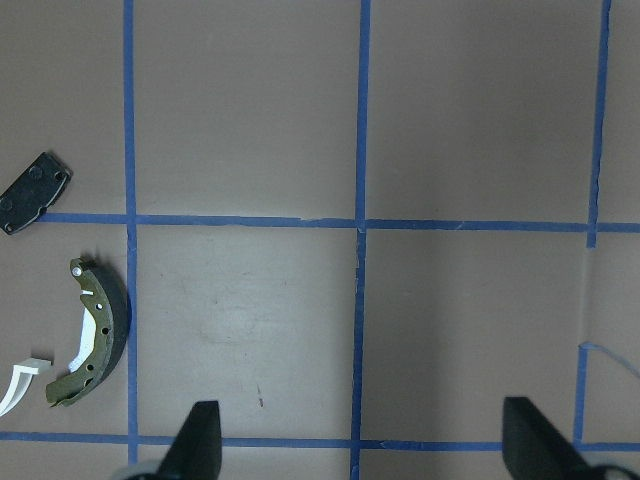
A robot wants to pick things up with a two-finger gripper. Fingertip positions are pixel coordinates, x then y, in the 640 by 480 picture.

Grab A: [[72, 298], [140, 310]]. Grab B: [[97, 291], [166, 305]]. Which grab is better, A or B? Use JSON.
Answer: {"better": "A", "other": "finger_hits_object"}

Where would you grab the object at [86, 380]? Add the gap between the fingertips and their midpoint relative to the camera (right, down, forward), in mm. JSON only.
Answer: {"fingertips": [[70, 350], [122, 365]], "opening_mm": 56, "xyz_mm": [-237, 122, 486]}

